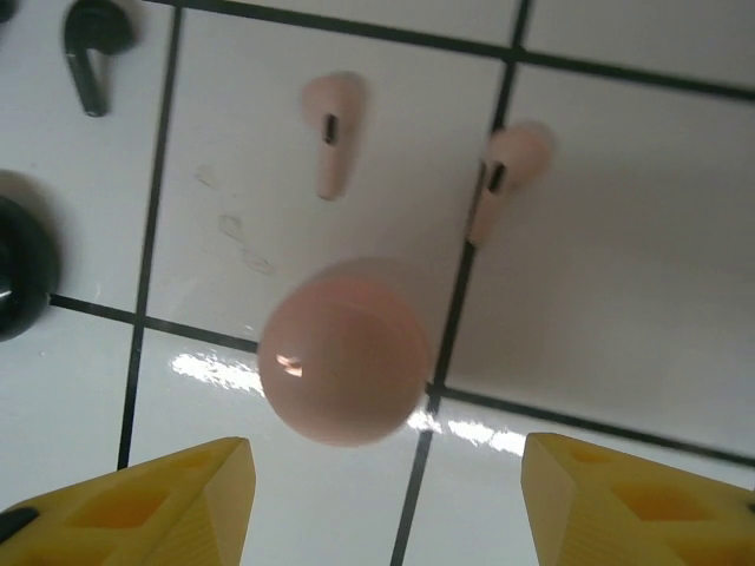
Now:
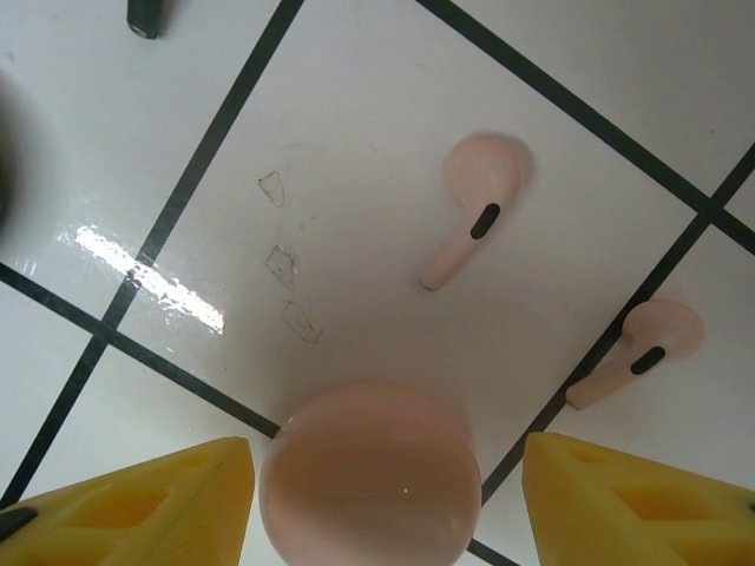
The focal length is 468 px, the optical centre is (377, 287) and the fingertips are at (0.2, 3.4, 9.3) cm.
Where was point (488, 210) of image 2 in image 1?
[328, 120]
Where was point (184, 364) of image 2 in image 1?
[198, 324]
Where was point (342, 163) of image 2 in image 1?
[241, 140]
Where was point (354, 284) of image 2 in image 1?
[281, 219]
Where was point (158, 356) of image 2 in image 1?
[179, 324]
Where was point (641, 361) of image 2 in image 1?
[493, 181]
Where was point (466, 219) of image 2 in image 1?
[321, 135]
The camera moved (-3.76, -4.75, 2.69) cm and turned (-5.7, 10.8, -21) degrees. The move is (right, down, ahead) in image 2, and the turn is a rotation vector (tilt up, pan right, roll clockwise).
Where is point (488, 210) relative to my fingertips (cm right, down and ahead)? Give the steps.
Same point in image 1: (328, 120)
Lens distortion: small
With the camera's turn undone = (328, 120) rotated by (5.7, -10.8, 21) degrees = (312, 37)
Disparity in x = 312 − 488 = -176 px
Pixels from centre = 312 − 377 = -65 px
Depth = (focal length × move right − pixels from centre × move ahead) / disparity = (468 × (-3.76) − (-65) × 2.69) / (-176) = (-1759.68 − (-174.85)) / (-176) = -1584.83 / (-176) = 9.0 cm
Right of the camera = (x − centre x) × depth / focal length = (488 − 377) × 9.0 / 468 = 2.1 cm
Down from the camera = (y − centre y) × depth / focal length = (210 − 287) × 9.0 / 468 = -1.5 cm
Offset = (right, down, depth) − fingertips = (2.1, -1.5, 9.0) − (0.2, 3.4, 9.3) = (1.9, -4.9, -0.3) cm
Between the fingers? no
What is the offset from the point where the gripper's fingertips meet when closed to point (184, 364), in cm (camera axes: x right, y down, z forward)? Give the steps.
Same point in image 1: (198, 324)
Lens distortion: small
With the camera's turn undone = (198, 324) rotated by (5.7, -10.8, 21) degrees = (96, 189)
Disparity in y = 189 − 364 = -175 px
Pixels from centre = 189 − 287 = -98 px
Depth = (focal length × move down − pixels from centre × move ahead) / disparity = (468 × (-4.75) − (-98) × 2.69) / (-175) = (-2223 − (-263.62)) / (-175) = -1959.38 / (-175) = 11.2 cm
Right of the camera = (x − centre x) × depth / focal length = (184 − 377) × 11.2 / 468 = -4.6 cm
Down from the camera = (y − centre y) × depth / focal length = (364 − 287) × 11.2 / 468 = 1.8 cm
Offset = (right, down, depth) − fingertips = (-4.6, 1.8, 11.2) − (0.2, 3.4, 9.3) = (-4.8, -1.6, 1.9) cm
Between the fingers? no
